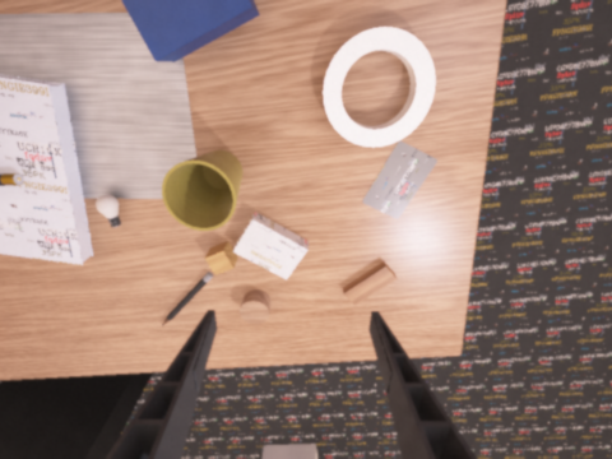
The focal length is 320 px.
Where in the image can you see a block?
(221, 258)

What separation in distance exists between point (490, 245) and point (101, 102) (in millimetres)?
1467

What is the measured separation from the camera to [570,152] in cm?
122.8

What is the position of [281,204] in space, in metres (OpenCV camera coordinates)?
(-0.033, -0.032, 0.418)

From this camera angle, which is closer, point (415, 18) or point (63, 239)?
point (415, 18)

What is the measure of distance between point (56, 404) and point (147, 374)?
0.39 metres

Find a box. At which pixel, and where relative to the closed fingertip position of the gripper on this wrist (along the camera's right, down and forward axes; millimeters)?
(270, 246), offset (-40, -21, 264)

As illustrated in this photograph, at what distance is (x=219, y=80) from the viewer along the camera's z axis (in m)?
0.35

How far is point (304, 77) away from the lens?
1.152 ft

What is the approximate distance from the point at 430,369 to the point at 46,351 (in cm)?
170.9

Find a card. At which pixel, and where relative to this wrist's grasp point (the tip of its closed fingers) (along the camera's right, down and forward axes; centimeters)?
(399, 180), offset (12.0, -10.3, 24.8)

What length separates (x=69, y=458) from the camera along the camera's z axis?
124.0 centimetres

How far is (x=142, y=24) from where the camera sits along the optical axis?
0.29 m

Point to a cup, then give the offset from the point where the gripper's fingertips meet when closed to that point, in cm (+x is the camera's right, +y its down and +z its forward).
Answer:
(203,190), offset (-11.7, -8.9, 23.1)

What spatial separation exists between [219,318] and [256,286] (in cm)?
8.8

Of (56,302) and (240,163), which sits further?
(56,302)

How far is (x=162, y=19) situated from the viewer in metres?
0.29

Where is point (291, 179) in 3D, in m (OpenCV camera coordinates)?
(-0.019, -0.063, 0.402)

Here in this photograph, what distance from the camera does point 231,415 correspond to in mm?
1951

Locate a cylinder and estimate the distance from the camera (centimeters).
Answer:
(255,306), 45.9 centimeters

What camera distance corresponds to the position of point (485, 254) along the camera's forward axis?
56.10 inches
